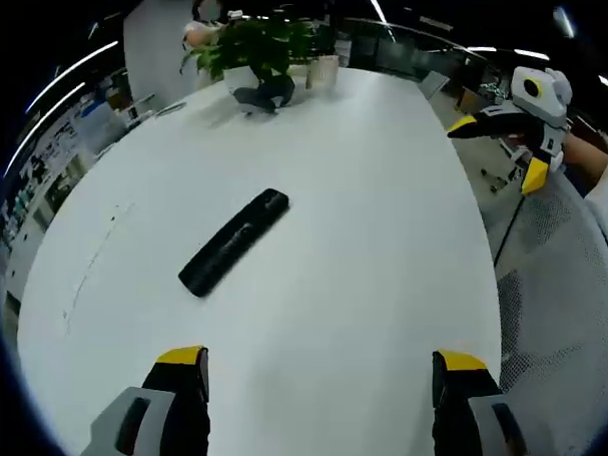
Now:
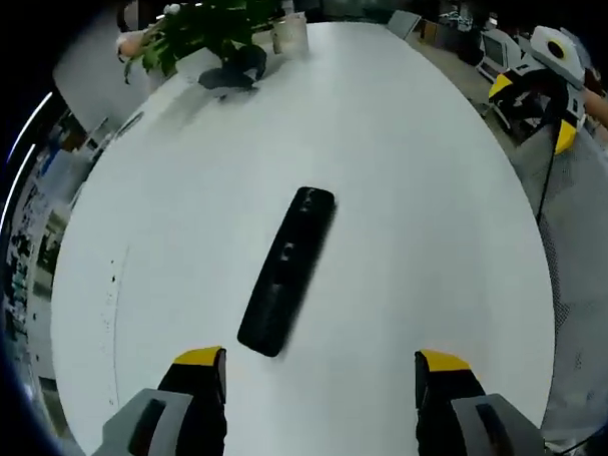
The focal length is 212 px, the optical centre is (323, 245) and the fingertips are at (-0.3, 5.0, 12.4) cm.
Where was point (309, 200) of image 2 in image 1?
[271, 198]
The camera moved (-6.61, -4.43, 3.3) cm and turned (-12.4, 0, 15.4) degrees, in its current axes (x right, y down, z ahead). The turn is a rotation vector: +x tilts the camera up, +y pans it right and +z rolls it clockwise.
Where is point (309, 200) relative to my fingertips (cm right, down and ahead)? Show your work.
Same point in image 1: (271, 198)
Lens distortion: small
With the camera's turn undone = (271, 198) rotated by (12.4, 0, -15.4) degrees = (250, 164)
Shift in x = 250 - 309 = -59 px
Pixels from centre = 250 - 323 = -73 px
Depth = (focal length * move right - pixels from centre * move ahead) / shift = (212 * (-6.61) - (-73) * 3.3) / (-59) = (-1401.32 - (-240.9)) / (-59) = -1160.42 / (-59) = 19.7 cm
Right of the camera = (x - centre x) * depth / focal length = (309 - 323) * 19.7 / 212 = -1.3 cm
Down from the camera = (y - centre y) * depth / focal length = (200 - 245) * 19.7 / 212 = -4.2 cm
From the fingertips = (right, down, depth) - fingertips = (-1.3, -4.2, 19.7) - (-0.3, 5.0, 12.4) = (-1.0, -9.2, 7.3) cm
Between the fingers? no
